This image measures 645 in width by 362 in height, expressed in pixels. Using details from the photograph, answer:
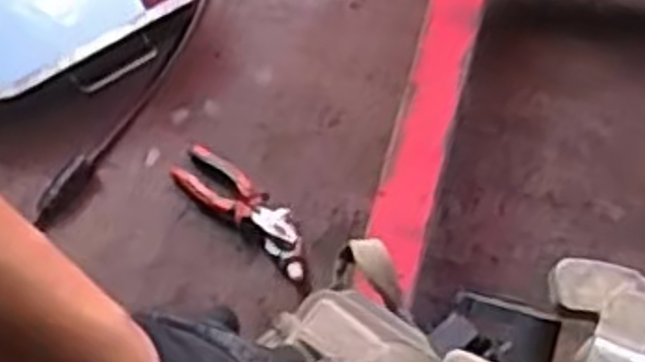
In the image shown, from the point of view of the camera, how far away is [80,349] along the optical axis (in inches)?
17.59

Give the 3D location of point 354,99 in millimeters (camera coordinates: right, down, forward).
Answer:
(44, -113, 1543)

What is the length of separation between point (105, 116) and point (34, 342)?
113.3 centimetres

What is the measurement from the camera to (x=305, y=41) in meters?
1.60

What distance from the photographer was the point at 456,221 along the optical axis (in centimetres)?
143.3

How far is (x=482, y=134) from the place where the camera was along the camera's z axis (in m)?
1.55

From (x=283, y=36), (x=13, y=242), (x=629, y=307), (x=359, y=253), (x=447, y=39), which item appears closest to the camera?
(x=13, y=242)

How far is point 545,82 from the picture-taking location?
1574mm

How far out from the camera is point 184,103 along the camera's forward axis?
1554mm

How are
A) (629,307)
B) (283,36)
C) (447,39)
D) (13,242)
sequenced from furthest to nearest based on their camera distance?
(283,36) > (447,39) > (629,307) > (13,242)

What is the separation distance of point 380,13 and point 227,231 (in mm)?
412

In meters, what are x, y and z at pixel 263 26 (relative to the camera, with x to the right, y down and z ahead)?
(-0.086, -0.223, 1.618)

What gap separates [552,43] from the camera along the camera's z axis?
5.274 ft

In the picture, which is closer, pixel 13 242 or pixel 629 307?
pixel 13 242

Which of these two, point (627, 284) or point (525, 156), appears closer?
point (627, 284)

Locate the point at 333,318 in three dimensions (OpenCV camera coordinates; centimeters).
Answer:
(0.7, 8.7, 70.0)

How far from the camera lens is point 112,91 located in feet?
5.15

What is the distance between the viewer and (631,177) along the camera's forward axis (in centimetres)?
152.5

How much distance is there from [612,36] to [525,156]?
24.1cm

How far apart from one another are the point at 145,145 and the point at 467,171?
444mm

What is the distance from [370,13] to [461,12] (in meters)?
0.20

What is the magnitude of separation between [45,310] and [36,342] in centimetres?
1.4

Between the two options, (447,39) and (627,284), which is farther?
(447,39)
